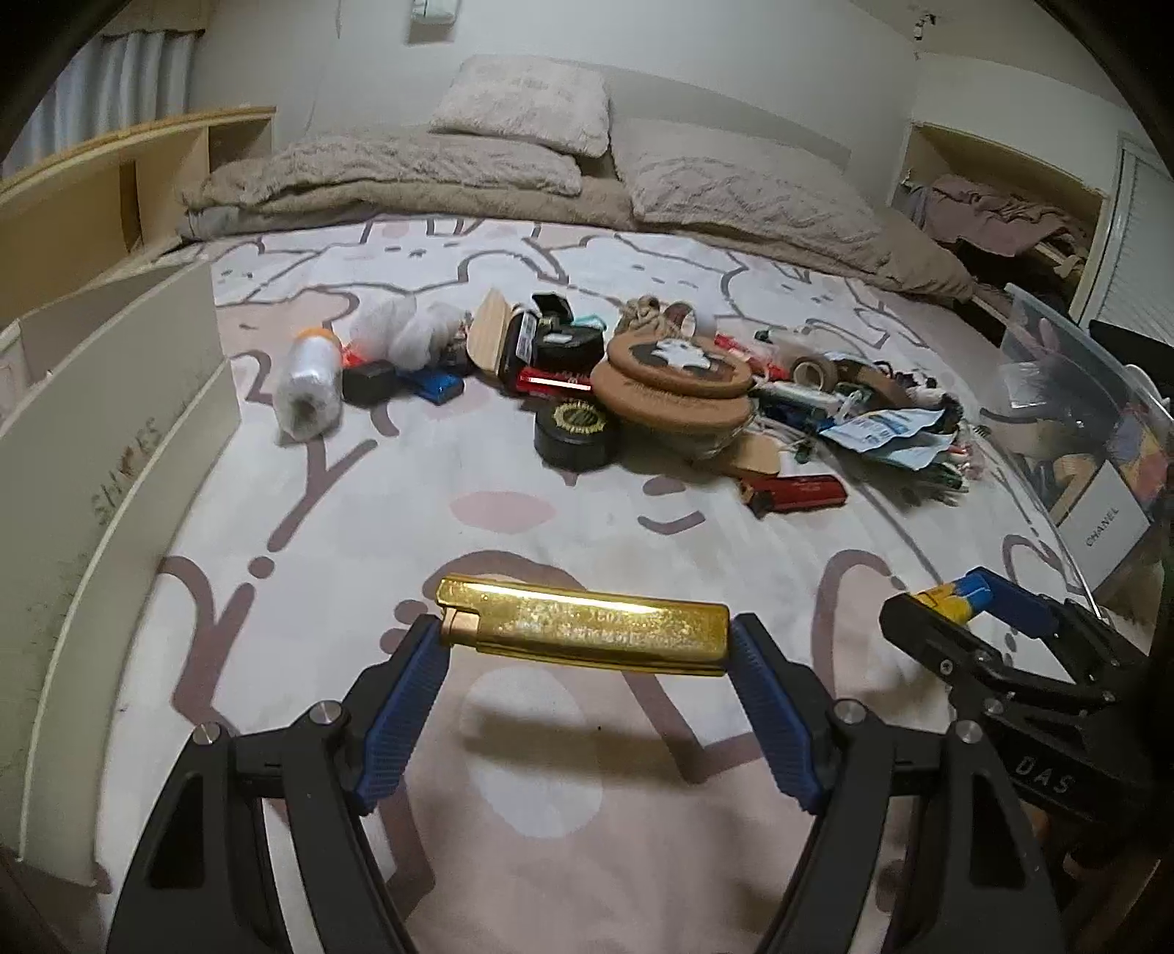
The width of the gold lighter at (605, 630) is 2 centimetres.
